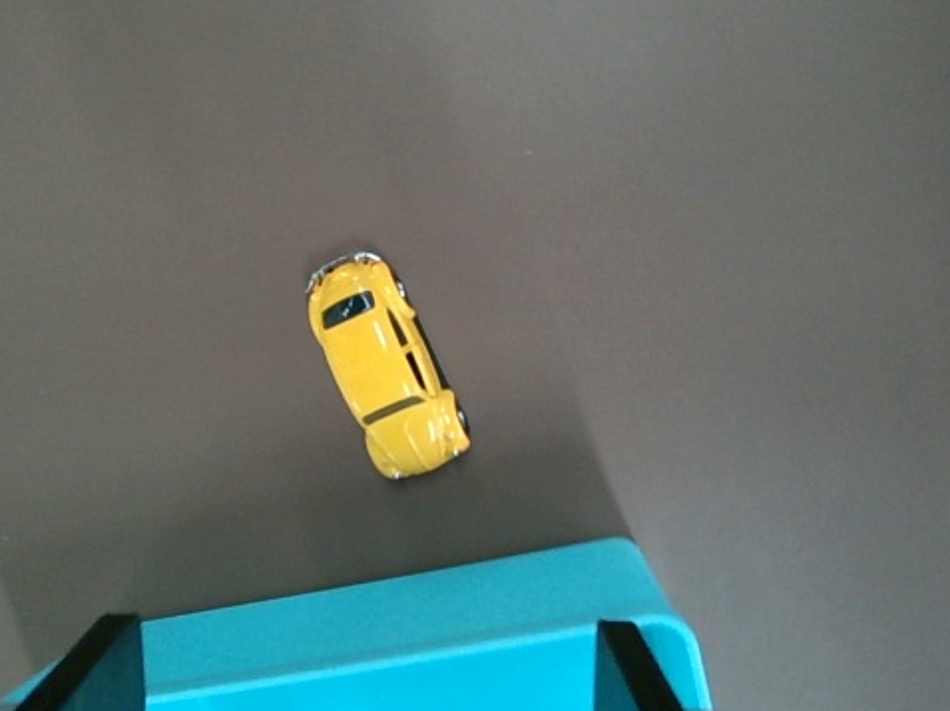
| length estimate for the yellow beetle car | 10.8cm |
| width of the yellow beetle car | 4.6cm |
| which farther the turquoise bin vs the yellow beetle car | The turquoise bin |
